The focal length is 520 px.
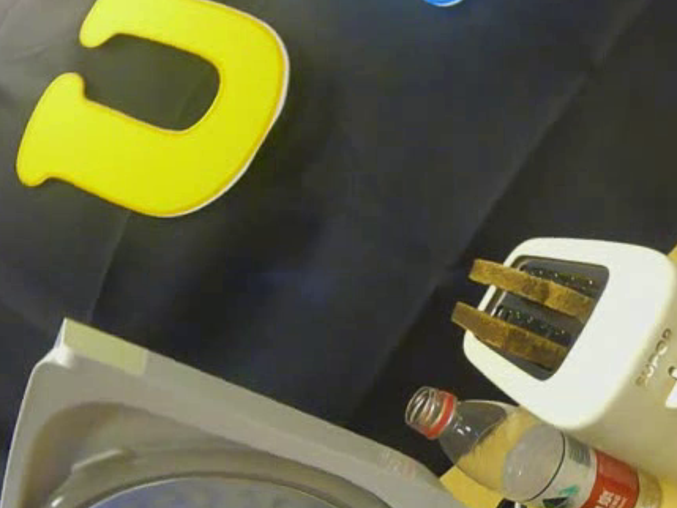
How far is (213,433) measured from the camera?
0.167 m

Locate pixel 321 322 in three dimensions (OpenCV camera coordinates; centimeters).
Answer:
(-2.1, 9.1, 59.4)

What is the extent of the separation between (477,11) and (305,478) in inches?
20.32

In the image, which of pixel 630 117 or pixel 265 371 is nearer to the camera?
pixel 630 117

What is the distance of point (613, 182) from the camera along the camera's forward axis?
19.50 inches

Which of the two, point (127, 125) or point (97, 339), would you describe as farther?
point (127, 125)

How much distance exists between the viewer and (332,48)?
1.666ft

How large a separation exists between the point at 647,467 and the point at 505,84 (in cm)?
43.0

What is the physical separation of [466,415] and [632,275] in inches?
5.32

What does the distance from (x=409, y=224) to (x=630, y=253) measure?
11.85 inches

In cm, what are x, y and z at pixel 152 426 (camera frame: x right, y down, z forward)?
(-7.0, 6.7, 16.6)

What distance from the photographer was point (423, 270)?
0.561 metres

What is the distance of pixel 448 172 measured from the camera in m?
0.527

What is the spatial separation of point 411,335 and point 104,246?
0.402 metres

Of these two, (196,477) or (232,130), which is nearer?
(196,477)

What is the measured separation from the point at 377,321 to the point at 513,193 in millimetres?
225

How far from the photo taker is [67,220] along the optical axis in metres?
0.599

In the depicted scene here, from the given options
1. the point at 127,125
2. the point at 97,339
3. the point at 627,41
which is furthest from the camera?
the point at 127,125

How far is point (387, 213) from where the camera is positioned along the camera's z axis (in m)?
0.549

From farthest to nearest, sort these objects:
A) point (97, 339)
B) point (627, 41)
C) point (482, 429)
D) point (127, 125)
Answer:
point (127, 125), point (627, 41), point (482, 429), point (97, 339)

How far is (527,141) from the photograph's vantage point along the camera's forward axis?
19.79 inches

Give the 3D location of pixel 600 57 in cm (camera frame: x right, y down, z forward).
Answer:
(26.1, -25.9, 45.9)

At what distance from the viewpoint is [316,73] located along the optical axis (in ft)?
1.698
